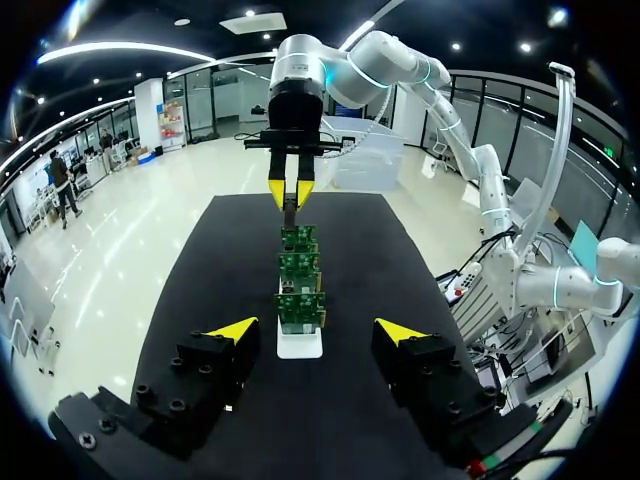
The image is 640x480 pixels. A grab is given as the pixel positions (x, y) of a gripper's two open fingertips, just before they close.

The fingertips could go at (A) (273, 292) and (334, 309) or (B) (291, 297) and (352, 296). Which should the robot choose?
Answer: A

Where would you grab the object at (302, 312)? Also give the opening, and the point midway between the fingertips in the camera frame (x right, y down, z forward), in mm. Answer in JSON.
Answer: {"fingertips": [[268, 304], [331, 299]], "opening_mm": 90, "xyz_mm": [-30, 82, 284]}

